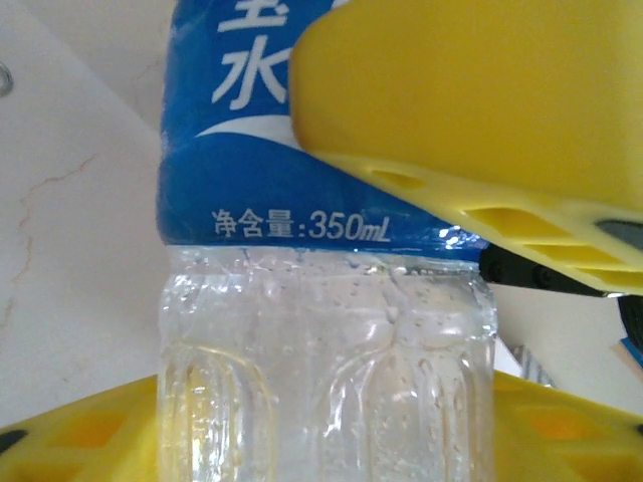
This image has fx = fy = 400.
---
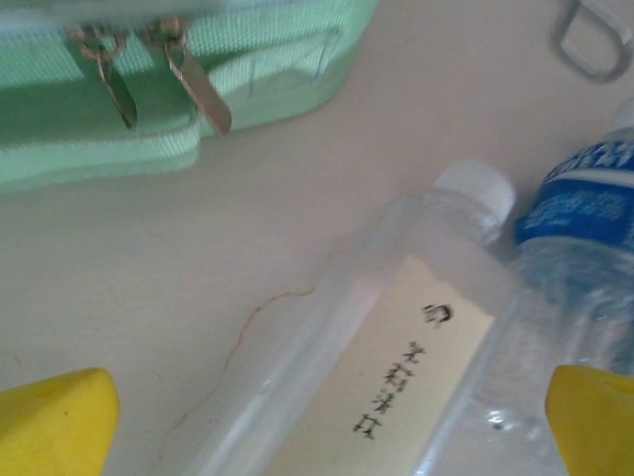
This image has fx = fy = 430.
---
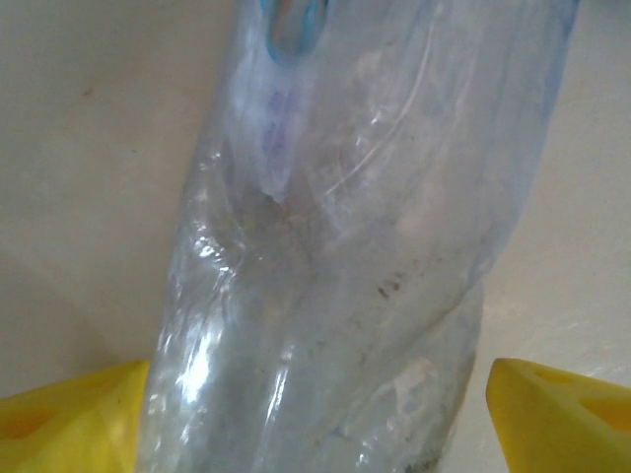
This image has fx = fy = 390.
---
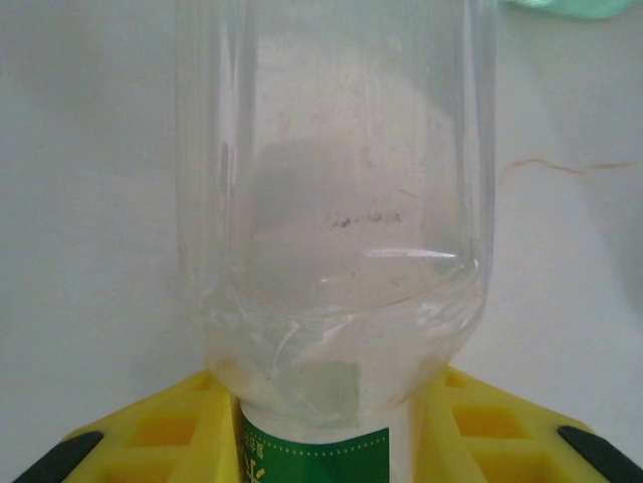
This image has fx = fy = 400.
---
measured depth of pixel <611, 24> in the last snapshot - 7.9 in
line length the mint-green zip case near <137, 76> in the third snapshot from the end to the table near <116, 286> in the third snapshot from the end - 3.3 in
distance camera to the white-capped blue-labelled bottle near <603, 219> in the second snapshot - 5.8 in
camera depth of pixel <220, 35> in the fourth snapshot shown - 5.7 in
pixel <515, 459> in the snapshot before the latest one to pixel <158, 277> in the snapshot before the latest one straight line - 3.6 in
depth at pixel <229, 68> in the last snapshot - 5.8 in
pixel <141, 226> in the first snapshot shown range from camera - 11.8 in
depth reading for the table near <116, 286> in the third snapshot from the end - 6.5 in
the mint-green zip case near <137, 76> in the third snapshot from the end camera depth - 4.5 in
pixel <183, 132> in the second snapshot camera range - 5.1 in
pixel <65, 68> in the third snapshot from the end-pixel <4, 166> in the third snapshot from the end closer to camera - pixel <65, 68> in the third snapshot from the end
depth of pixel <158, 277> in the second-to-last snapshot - 3.7 in
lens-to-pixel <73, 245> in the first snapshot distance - 10.1 in
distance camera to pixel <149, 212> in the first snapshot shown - 12.2 in
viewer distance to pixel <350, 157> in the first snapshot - 1.8 in
